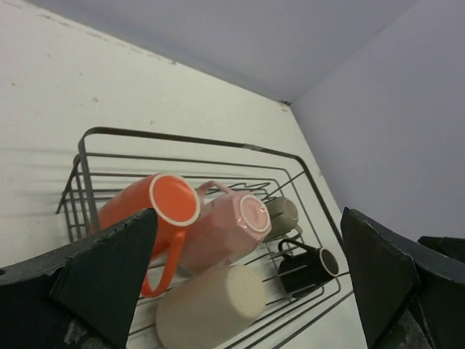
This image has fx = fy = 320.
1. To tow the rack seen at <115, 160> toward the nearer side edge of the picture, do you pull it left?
yes
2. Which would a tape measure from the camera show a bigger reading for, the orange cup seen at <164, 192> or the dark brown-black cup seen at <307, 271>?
the dark brown-black cup
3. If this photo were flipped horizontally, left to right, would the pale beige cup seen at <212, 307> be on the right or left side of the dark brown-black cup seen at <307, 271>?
right
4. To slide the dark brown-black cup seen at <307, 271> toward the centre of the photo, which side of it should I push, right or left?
right
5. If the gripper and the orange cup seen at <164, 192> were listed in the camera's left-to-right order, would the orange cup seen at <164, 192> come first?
yes
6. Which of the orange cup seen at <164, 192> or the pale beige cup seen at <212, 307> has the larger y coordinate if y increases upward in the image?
the orange cup
